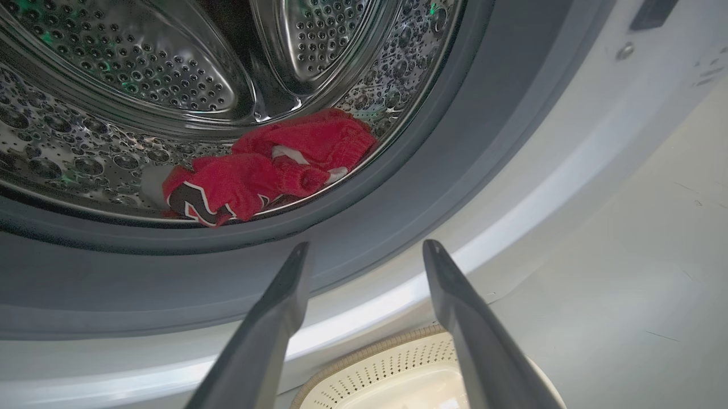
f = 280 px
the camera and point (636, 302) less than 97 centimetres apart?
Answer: yes
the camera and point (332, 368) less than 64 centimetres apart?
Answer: yes
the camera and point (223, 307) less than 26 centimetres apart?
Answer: yes
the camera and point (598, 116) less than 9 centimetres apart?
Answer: no
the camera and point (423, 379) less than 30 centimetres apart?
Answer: no
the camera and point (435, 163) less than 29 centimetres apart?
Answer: yes
